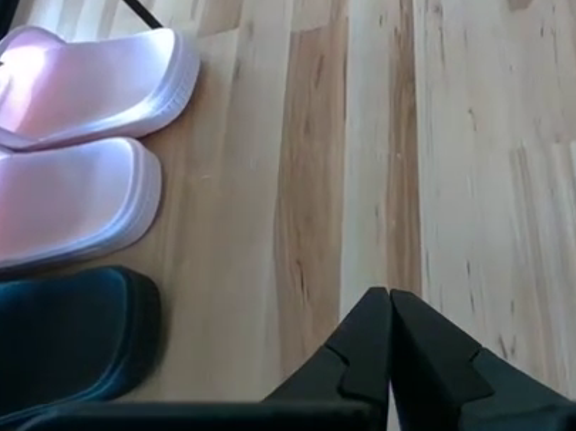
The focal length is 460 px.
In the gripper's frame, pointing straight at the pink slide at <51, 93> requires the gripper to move up.
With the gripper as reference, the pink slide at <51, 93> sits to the left.
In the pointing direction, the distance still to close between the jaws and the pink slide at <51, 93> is 271 mm.
